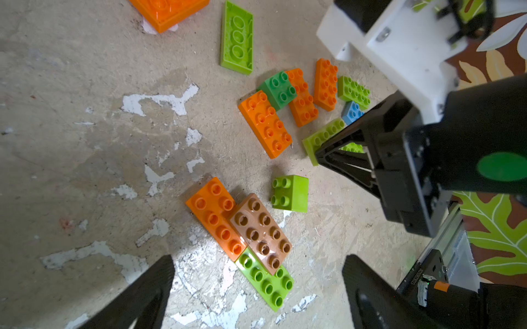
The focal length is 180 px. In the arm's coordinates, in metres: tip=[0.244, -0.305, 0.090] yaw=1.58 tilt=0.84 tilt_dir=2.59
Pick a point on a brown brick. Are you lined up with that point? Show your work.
Brown brick: at (261, 234)
Spot straight below the gripper: (219, 242)
Error right in the image ≈ 0.034 m
Error up in the image ≈ 0.005 m
Image right, in the arm's axes = (cos(yaw), sin(yaw)) = (cos(1.58), sin(1.58)) = (-0.009, 1.000)
Image up, in the arm's axes = (-sin(yaw), cos(yaw)) = (-1.000, -0.009)
Move = error right · image right + error up · image up = 0.034 · (-0.009, 1.000) + 0.005 · (-1.000, -0.009) = (-0.005, 0.034) m
New position = tip + move = (0.244, -0.305) + (-0.005, 0.034) = (0.239, -0.271) m
Distance to move = √((-0.005)² + 0.034²) = 0.034 m
Lined up (within 0.02 m)? 0.034 ≥ 0.02, so no
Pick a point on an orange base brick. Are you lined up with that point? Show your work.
Orange base brick: at (212, 212)
Spot straight below the gripper: (219, 242)
Error right in the image ≈ -0.008 m
Error up in the image ≈ 0.023 m
Image right, in the arm's axes = (cos(yaw), sin(yaw)) = (cos(1.58), sin(1.58)) = (-0.009, 1.000)
Image up, in the arm's axes = (-sin(yaw), cos(yaw)) = (-1.000, -0.009)
Move = error right · image right + error up · image up = -0.008 · (-0.009, 1.000) + 0.023 · (-1.000, -0.009) = (-0.023, -0.008) m
New position = tip + move = (0.244, -0.305) + (-0.023, -0.008) = (0.221, -0.313) m
Distance to move = √((-0.023)² + (-0.008)²) = 0.024 m
Lined up (within 0.02 m)? 0.024 ≥ 0.02, so no
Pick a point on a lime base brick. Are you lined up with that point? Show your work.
Lime base brick: at (269, 284)
Spot straight below the gripper: (219, 242)
Error right in the image ≈ 0.048 m
Error up in the image ≈ -0.038 m
Image right, in the arm's axes = (cos(yaw), sin(yaw)) = (cos(1.58), sin(1.58)) = (-0.009, 1.000)
Image up, in the arm's axes = (-sin(yaw), cos(yaw)) = (-1.000, -0.009)
Move = error right · image right + error up · image up = 0.048 · (-0.009, 1.000) + (-0.038) · (-1.000, -0.009) = (0.038, 0.048) m
New position = tip + move = (0.244, -0.305) + (0.038, 0.048) = (0.282, -0.257) m
Distance to move = √(0.038² + 0.048²) = 0.061 m
Lined up (within 0.02 m)? 0.061 ≥ 0.02, so no
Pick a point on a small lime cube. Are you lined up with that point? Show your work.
Small lime cube: at (291, 194)
Spot straight below the gripper: (219, 242)
Error right in the image ≈ 0.060 m
Error up in the image ≈ 0.036 m
Image right, in the arm's axes = (cos(yaw), sin(yaw)) = (cos(1.58), sin(1.58)) = (-0.009, 1.000)
Image up, in the arm's axes = (-sin(yaw), cos(yaw)) = (-1.000, -0.009)
Move = error right · image right + error up · image up = 0.060 · (-0.009, 1.000) + 0.036 · (-1.000, -0.009) = (-0.037, 0.060) m
New position = tip + move = (0.244, -0.305) + (-0.037, 0.060) = (0.207, -0.245) m
Distance to move = √((-0.037)² + 0.060²) = 0.070 m
Lined up (within 0.02 m)? 0.070 ≥ 0.02, so no
